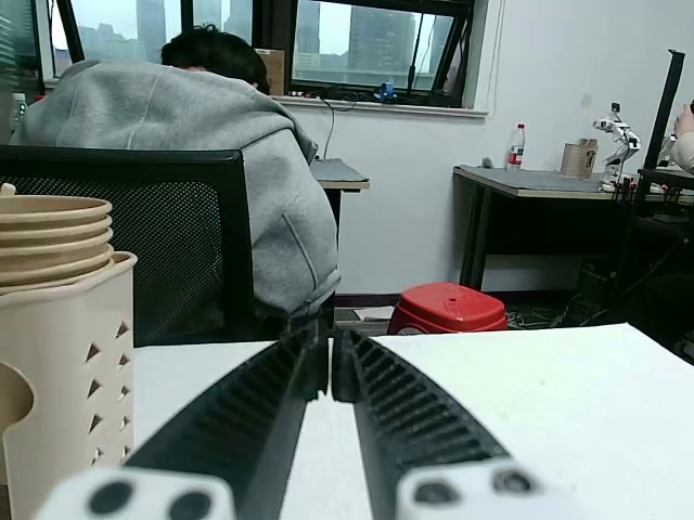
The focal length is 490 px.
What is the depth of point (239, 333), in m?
0.58
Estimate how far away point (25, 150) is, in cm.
42.5
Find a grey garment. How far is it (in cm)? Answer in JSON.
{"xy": [114, 105], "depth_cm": 57.1}
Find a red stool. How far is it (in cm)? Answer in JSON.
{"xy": [445, 308], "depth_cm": 105.4}
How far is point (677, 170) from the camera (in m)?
1.22
